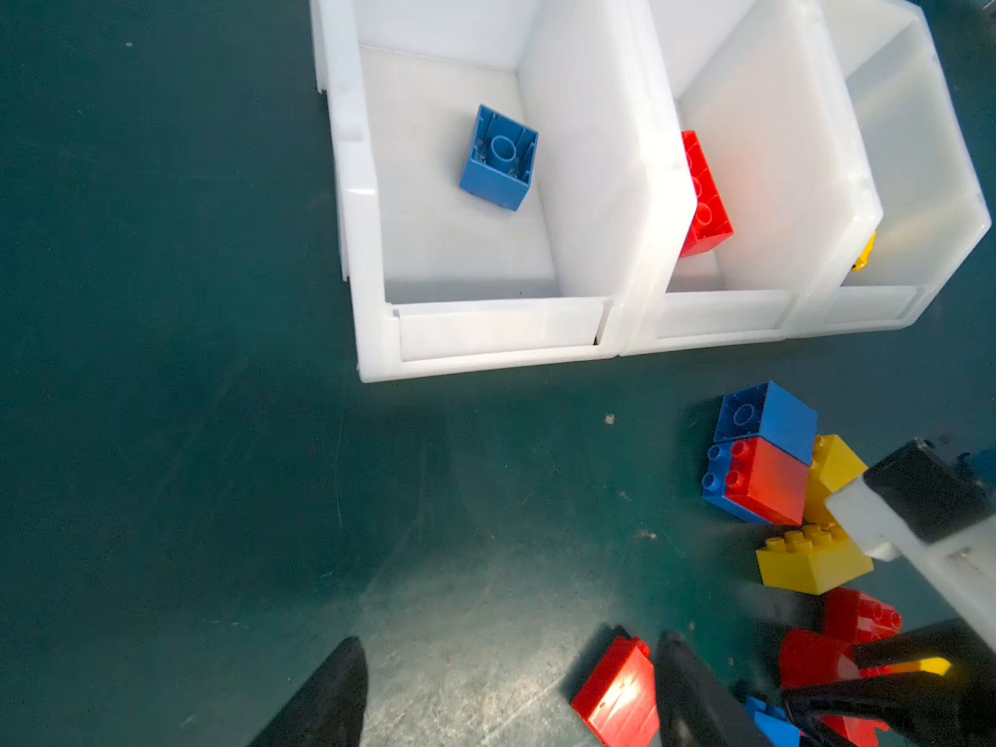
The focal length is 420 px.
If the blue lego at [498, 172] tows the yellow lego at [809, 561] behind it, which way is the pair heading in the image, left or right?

left

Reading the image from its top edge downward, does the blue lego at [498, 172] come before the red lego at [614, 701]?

yes

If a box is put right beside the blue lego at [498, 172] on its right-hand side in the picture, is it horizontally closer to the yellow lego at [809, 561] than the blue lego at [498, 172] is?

yes

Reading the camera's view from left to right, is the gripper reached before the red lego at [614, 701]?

yes

